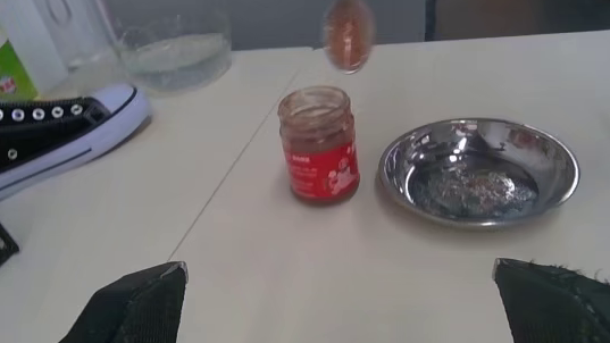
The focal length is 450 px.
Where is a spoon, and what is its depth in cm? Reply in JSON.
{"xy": [348, 34], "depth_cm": 25.2}
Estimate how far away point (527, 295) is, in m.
0.089
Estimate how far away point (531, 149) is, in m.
0.347
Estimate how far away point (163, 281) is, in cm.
8.7
